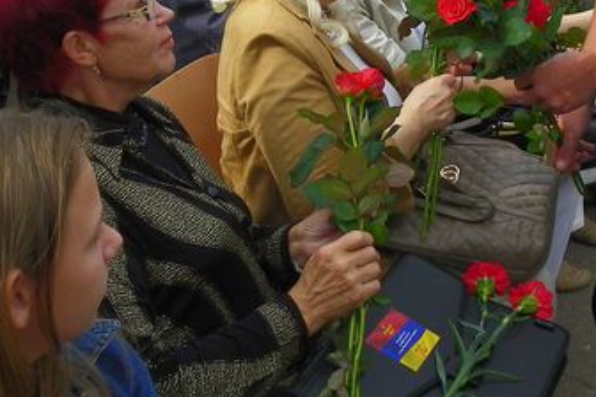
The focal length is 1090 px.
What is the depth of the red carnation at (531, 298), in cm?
211.7
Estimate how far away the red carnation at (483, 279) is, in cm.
215.0
